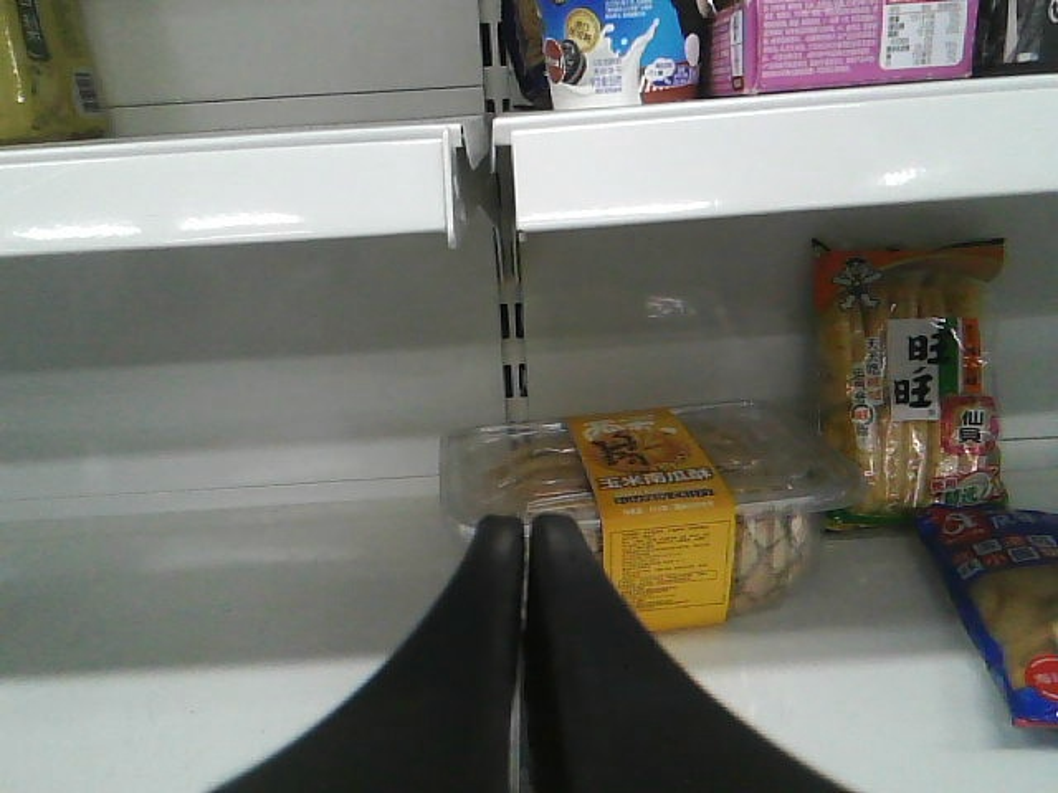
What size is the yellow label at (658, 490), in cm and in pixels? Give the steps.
True size: about 14.5 cm
Endpoints: (638, 411), (692, 624)
Size in pixels = sqrt((692 - 638)^2 + (624 - 411)^2) = 220 px
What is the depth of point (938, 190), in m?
0.23
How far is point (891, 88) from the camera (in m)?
0.23
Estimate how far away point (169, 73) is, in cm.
56.9
